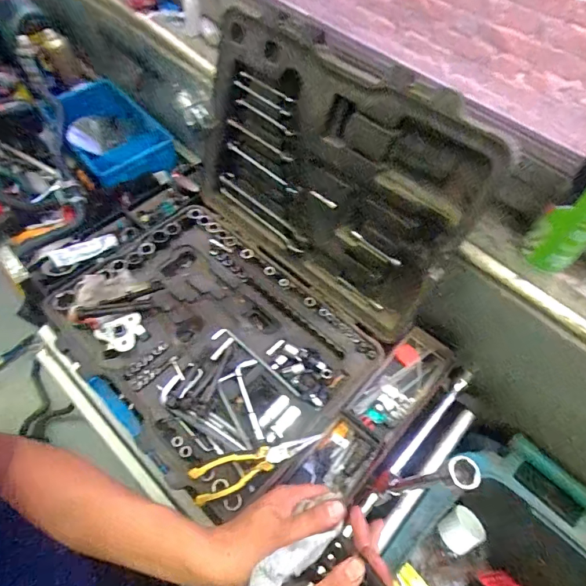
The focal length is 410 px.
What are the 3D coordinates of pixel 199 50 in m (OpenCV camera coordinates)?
(-0.187, -0.483, 0.812)

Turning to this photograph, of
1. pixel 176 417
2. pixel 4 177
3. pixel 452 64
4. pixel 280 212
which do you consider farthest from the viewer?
pixel 452 64

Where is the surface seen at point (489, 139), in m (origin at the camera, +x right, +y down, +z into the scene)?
(0.243, -0.189, 0.500)

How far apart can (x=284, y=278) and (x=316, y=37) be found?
1.274 ft

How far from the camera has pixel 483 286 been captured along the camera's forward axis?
1.945 ft

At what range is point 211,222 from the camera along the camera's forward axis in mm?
817

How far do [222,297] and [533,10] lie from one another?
1.474 metres

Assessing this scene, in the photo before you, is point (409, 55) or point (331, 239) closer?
point (331, 239)

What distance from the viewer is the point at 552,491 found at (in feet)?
2.139

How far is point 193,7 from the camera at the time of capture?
82.1cm

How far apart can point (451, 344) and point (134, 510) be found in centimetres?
51.7

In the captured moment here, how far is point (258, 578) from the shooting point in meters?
0.339

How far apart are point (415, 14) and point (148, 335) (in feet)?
5.464

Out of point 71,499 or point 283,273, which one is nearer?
point 71,499

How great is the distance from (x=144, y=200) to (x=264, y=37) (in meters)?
0.421

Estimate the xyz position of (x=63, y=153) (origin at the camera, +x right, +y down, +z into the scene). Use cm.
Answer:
(-54.2, -33.0, 96.3)

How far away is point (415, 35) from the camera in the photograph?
171.0cm

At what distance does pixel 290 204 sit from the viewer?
0.718m

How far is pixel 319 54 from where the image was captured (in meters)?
0.589

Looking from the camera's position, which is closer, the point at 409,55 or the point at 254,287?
the point at 254,287

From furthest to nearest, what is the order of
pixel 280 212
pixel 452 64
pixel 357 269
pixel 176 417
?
pixel 452 64
pixel 280 212
pixel 357 269
pixel 176 417

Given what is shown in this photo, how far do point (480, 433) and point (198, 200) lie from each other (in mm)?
731

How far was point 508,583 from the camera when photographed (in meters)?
0.788
